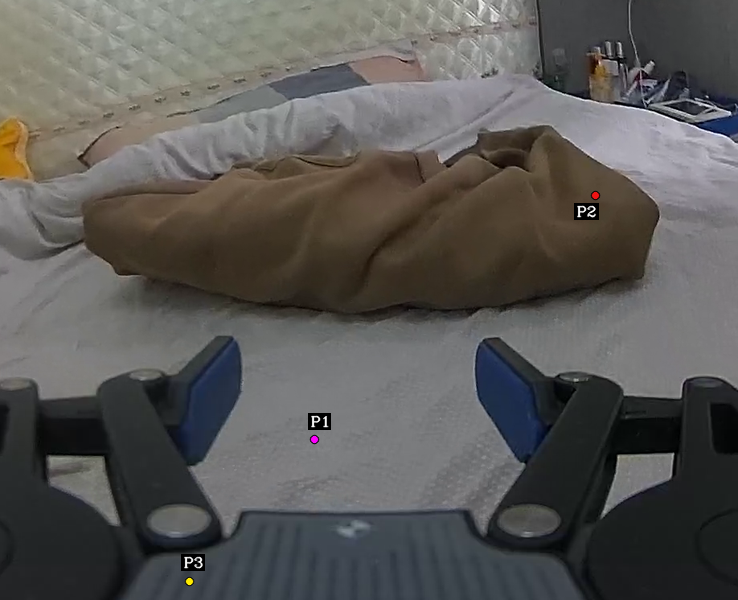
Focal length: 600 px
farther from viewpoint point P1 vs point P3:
point P1
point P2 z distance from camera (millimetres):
464
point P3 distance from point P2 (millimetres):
474
